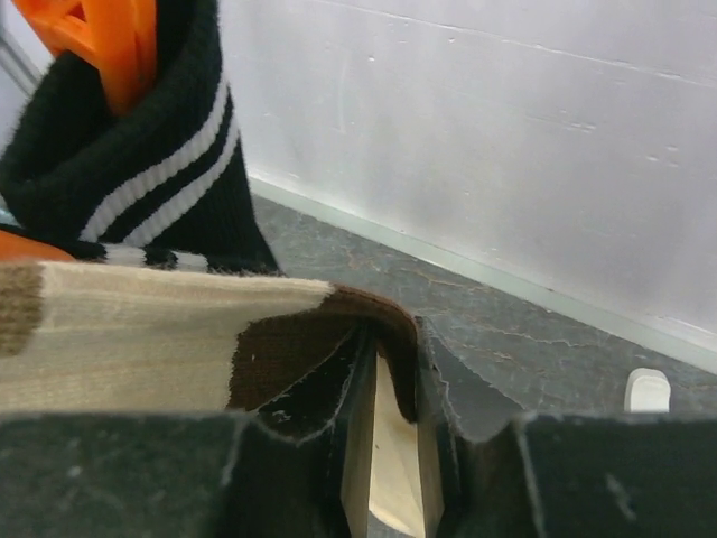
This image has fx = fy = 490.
What distance separates point (497, 417) from the camera?
7.2cm
Order point (519, 364) and point (448, 226) by distance to the camera: which is closest?
point (519, 364)
How much distance separates the camera from point (329, 54)?
40.6cm
distance point (519, 364) and point (497, 417)
37.9cm
Answer this for the image: point (649, 141) closer to the camera than point (290, 142)?
yes
